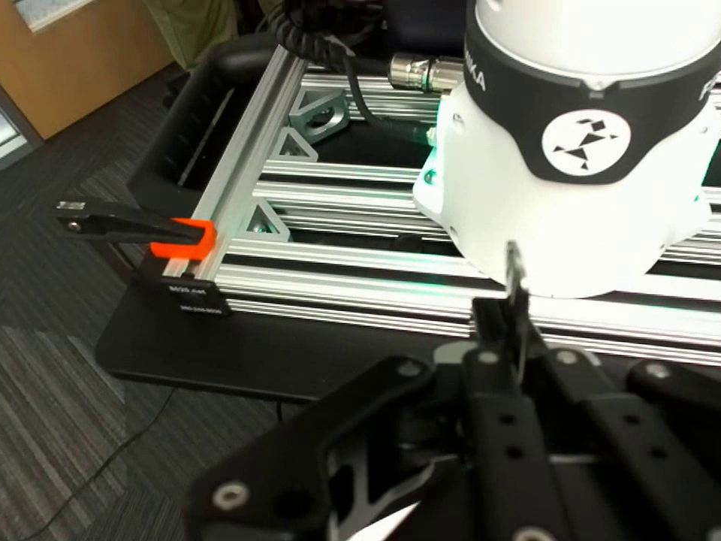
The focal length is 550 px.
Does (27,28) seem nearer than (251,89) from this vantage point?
No

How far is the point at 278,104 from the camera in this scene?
0.468m

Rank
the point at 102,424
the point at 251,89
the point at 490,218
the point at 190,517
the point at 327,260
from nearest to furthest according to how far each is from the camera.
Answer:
the point at 190,517 → the point at 490,218 → the point at 327,260 → the point at 251,89 → the point at 102,424

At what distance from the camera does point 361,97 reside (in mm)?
384

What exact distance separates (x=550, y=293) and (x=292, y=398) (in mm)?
172

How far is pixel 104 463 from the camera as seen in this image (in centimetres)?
132.2

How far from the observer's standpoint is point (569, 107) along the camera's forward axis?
0.227 m

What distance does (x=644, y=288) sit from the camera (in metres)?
0.316

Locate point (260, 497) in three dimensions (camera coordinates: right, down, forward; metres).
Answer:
(-0.015, 0.035, 0.085)

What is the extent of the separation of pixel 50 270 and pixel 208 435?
31.53 inches

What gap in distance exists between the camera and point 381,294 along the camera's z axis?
0.341m

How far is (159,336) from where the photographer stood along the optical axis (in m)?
0.391

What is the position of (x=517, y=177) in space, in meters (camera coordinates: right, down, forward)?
(0.078, -0.046, 0.271)

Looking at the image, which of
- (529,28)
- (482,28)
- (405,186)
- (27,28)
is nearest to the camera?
(529,28)

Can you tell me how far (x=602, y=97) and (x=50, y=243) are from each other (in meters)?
1.886

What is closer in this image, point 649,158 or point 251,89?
point 649,158

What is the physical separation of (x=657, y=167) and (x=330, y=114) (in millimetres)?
299

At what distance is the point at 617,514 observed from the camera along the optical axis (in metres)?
0.082

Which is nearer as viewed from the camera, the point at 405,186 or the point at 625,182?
the point at 625,182

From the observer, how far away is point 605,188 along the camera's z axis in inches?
10.17

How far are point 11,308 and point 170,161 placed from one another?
1.480 meters

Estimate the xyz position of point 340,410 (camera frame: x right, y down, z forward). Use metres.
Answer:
(-0.004, 0.027, 0.107)

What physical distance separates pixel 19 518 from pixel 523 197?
1.444 m
